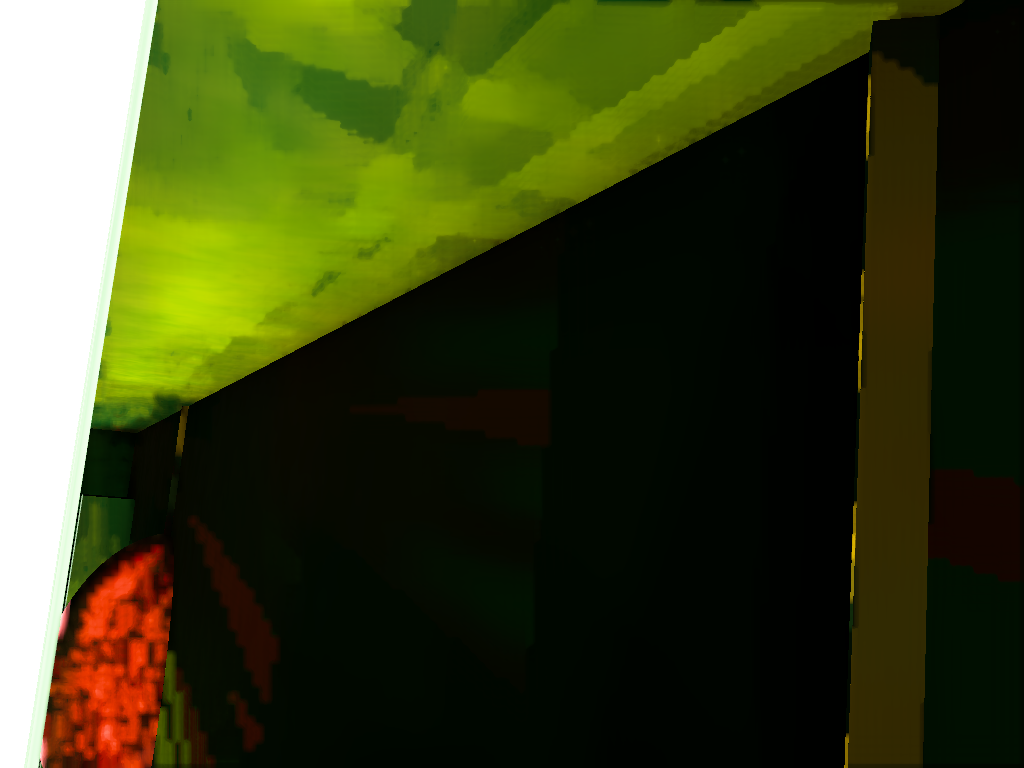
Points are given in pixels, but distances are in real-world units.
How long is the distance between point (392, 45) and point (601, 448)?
0.117 meters

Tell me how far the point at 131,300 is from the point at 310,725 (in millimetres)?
253

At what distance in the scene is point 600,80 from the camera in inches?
7.76

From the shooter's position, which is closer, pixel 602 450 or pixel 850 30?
pixel 850 30

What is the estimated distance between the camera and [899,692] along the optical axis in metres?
0.146

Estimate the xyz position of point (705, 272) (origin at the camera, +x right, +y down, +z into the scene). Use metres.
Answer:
(0.047, -0.027, 0.213)

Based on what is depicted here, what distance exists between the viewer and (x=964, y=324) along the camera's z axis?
0.148 meters

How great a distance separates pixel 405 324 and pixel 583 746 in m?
0.229

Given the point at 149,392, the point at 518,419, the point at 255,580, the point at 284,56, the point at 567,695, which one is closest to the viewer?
the point at 284,56

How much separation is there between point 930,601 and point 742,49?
0.111 metres

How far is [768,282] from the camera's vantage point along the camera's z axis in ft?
0.632

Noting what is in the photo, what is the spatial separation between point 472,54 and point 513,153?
2.08 inches

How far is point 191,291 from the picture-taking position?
45.8 cm

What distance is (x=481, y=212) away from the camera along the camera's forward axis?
0.962 feet

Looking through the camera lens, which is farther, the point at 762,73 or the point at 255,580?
the point at 255,580

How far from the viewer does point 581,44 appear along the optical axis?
0.183 metres

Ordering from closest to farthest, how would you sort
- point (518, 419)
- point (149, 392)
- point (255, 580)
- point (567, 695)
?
point (567, 695)
point (518, 419)
point (255, 580)
point (149, 392)

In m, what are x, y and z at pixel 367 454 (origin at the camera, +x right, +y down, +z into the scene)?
(-0.072, 0.035, 0.437)

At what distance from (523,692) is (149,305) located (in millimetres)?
350

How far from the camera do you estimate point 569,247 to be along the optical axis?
0.278 metres

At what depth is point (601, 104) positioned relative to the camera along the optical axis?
20.8 centimetres

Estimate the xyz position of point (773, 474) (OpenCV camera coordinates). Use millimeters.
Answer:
(54, 19, 183)

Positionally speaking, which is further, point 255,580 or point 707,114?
point 255,580
